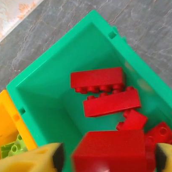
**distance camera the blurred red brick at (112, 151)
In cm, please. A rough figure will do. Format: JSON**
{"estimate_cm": 9}

